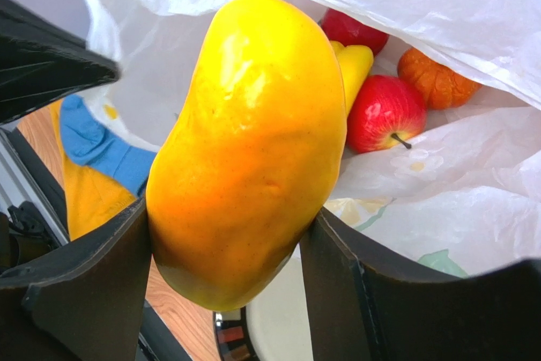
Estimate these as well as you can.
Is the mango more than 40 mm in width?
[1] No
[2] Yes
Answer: 2
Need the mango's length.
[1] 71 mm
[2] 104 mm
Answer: 2
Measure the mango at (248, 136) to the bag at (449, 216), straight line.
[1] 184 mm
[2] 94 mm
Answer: 1
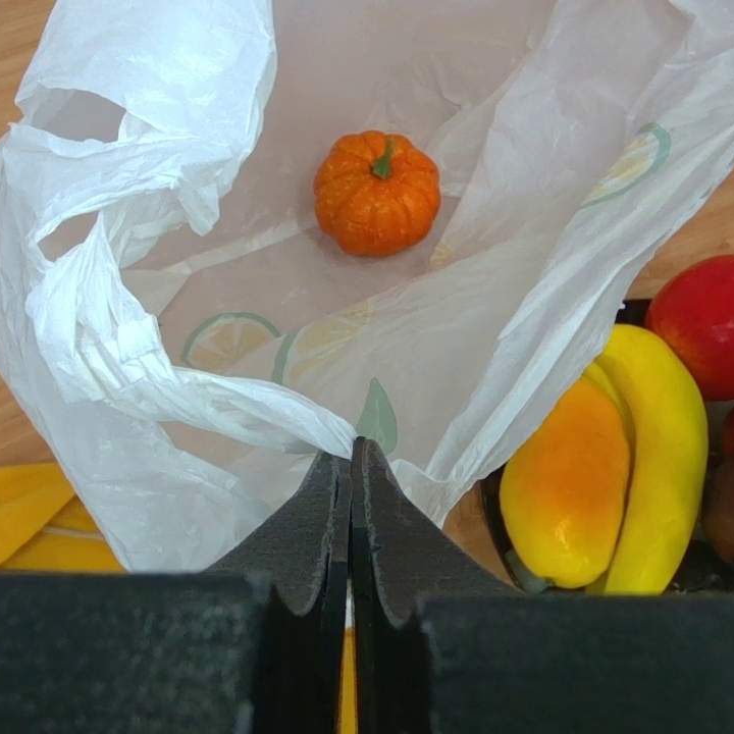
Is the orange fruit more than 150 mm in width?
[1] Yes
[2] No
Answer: 2
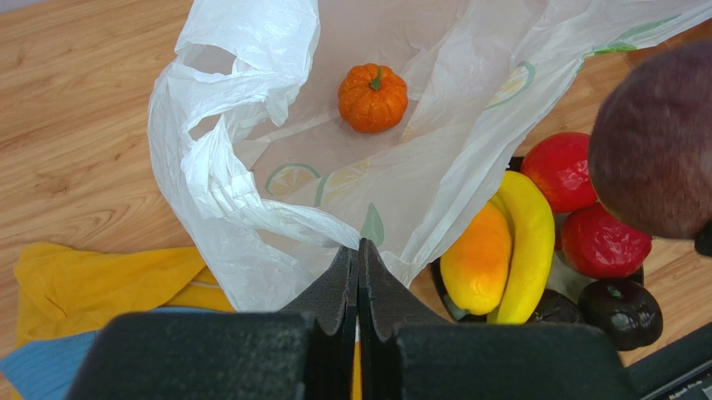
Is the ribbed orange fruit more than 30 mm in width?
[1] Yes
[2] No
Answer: 1
